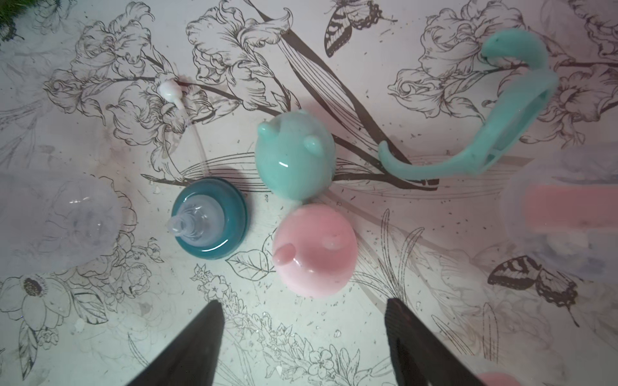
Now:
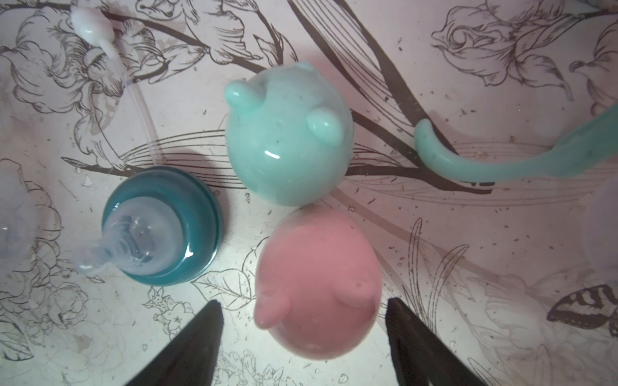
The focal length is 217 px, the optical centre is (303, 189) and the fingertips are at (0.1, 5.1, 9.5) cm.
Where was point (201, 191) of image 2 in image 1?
[236, 193]
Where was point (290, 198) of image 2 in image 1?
[295, 192]
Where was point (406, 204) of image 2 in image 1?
[377, 199]
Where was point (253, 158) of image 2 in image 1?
[272, 167]
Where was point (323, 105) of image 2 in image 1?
[312, 133]
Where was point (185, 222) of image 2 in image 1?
[226, 211]
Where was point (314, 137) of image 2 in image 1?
[308, 152]
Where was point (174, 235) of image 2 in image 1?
[219, 220]
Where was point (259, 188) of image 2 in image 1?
[276, 187]
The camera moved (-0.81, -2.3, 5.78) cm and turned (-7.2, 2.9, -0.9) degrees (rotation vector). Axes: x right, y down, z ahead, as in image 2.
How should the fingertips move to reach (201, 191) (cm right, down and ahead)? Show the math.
Match in image 1: (236, 193)
Lens distortion: small
With the camera's turn undone = (236, 193) rotated by (7.2, -2.9, 0.9) degrees = (223, 164)
Shift in y = 164 - 191 = -27 px
Pixels from centre = 164 - 189 = -25 px
Depth = (focal length * move down - pixels from centre * move ahead) / shift = (217 * (-2.3) - (-25) * 5.78) / (-27) = (-499.1 - (-144.5)) / (-27) = -354.6 / (-27) = 13.1 cm
Right of the camera = (x - centre x) * depth / focal length = (201 - 303) * 13.1 / 217 = -6.2 cm
Down from the camera = (y - centre y) * depth / focal length = (191 - 189) * 13.1 / 217 = 0.1 cm
From the fingertips = (right, down, depth) - fingertips = (-6.2, 0.1, 13.1) - (0.1, 5.1, 9.5) = (-6.3, -5.0, 3.6) cm
If I closed now, would that point be between the fingertips? no
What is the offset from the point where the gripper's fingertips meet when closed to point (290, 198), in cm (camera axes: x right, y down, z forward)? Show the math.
Match in image 1: (295, 192)
Lens distortion: small
With the camera's turn undone = (295, 192) rotated by (7.2, -2.9, 0.9) degrees = (284, 164)
Shift in y = 164 - 198 = -34 px
Pixels from centre = 164 - 189 = -25 px
Depth = (focal length * move down - pixels from centre * move ahead) / shift = (217 * (-2.3) - (-25) * 5.78) / (-34) = (-499.1 - (-144.5)) / (-34) = -354.6 / (-34) = 10.4 cm
Right of the camera = (x - centre x) * depth / focal length = (290 - 303) * 10.4 / 217 = -0.6 cm
Down from the camera = (y - centre y) * depth / focal length = (198 - 189) * 10.4 / 217 = 0.4 cm
From the fingertips = (right, down, depth) - fingertips = (-0.6, 0.4, 10.4) - (0.1, 5.1, 9.5) = (-0.7, -4.7, 0.9) cm
If I closed now, would that point be between the fingertips? no
